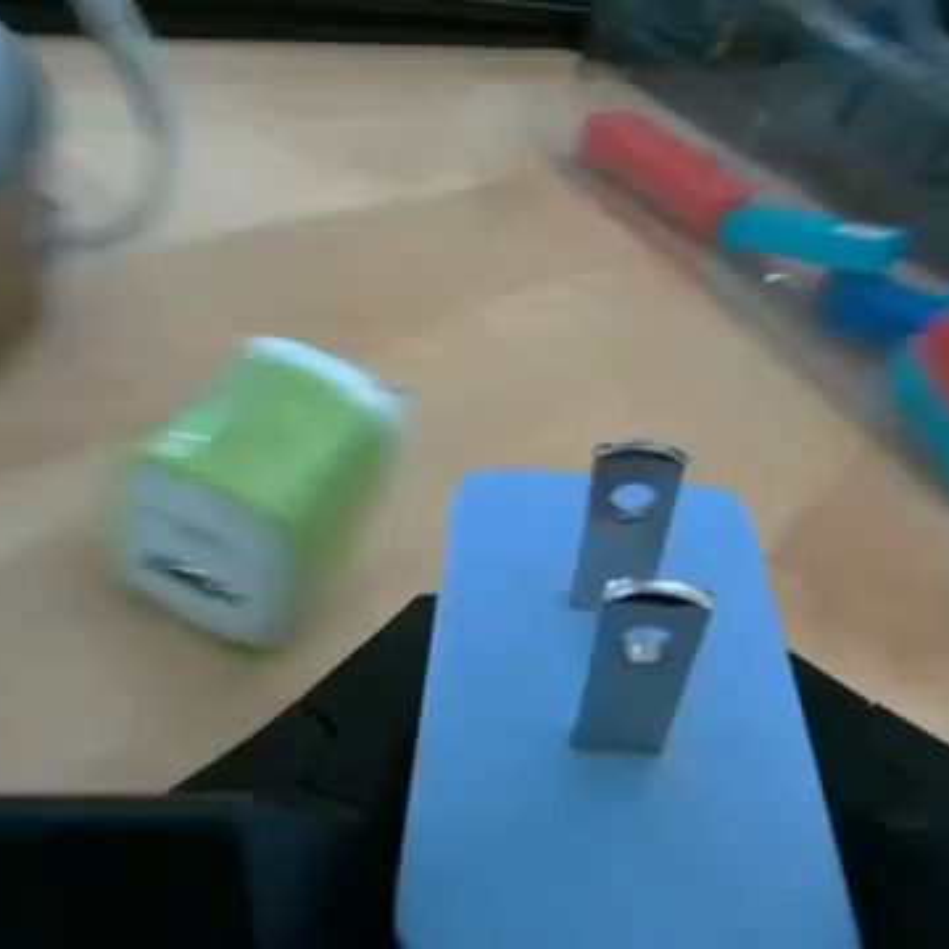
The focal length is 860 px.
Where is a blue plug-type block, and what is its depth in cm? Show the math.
Location: (860, 249)
Opposite edges: (723, 223), (902, 255)
Size in the image = sqrt((902 - 723)**2 + (255 - 223)**2) = 182 px
Real size ~ 5.8 cm
Distance = focal length * real size / size in the image = 860 * 5.8 / 182 = 27.4 cm
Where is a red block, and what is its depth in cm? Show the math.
Location: (665, 170)
Opposite edges: (588, 118), (726, 211)
Size in the image = sqrt((726 - 588)**2 + (211 - 118)**2) = 166 px
Real size ~ 6.2 cm
Distance = focal length * real size / size in the image = 860 * 6.2 / 166 = 32.1 cm
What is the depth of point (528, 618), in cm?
7.0
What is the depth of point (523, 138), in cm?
29.3
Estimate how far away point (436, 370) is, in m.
0.179
